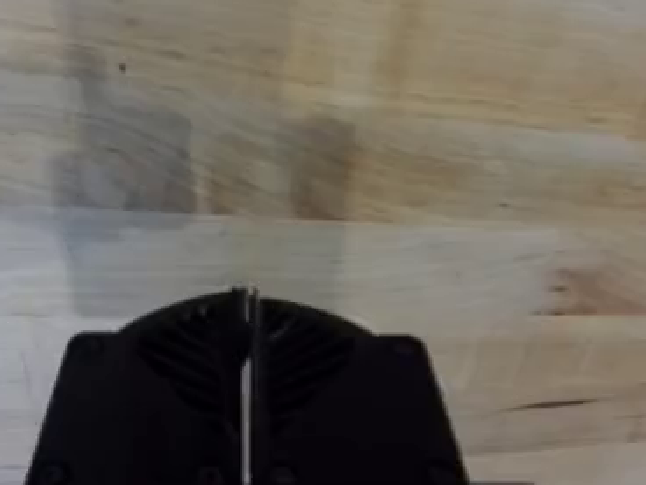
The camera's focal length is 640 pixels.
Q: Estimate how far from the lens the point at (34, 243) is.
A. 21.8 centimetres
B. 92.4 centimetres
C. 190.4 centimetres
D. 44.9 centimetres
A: A
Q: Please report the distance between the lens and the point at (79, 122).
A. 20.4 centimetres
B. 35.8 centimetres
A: A
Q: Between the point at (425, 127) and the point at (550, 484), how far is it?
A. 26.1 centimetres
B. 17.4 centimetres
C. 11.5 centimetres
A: A
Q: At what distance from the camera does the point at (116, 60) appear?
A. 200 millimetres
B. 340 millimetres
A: A
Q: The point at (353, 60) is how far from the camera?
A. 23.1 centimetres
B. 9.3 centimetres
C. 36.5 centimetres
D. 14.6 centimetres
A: A
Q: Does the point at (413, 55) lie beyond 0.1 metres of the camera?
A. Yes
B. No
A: A
